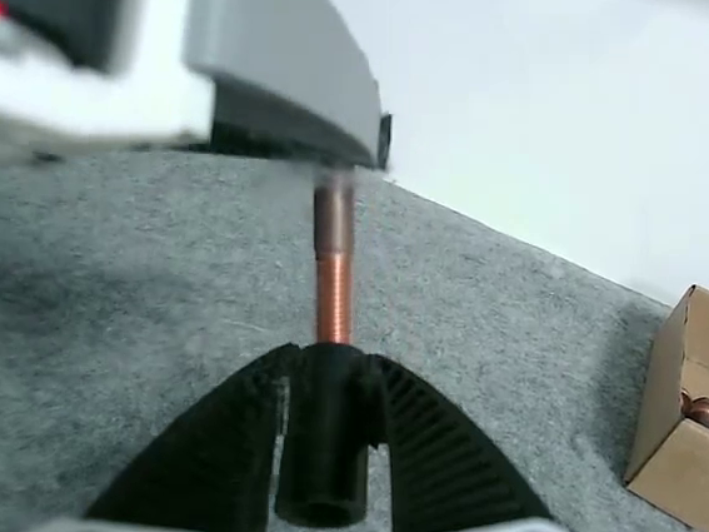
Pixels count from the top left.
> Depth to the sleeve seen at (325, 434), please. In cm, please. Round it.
Its depth is about 11 cm.
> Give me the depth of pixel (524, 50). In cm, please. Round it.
I'd estimate 41 cm.
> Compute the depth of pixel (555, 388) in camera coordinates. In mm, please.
327 mm, roughly.
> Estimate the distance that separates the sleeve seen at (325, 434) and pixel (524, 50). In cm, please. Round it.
38 cm or so.
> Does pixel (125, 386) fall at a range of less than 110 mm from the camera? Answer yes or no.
no
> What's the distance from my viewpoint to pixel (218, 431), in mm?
I'd estimate 95 mm.
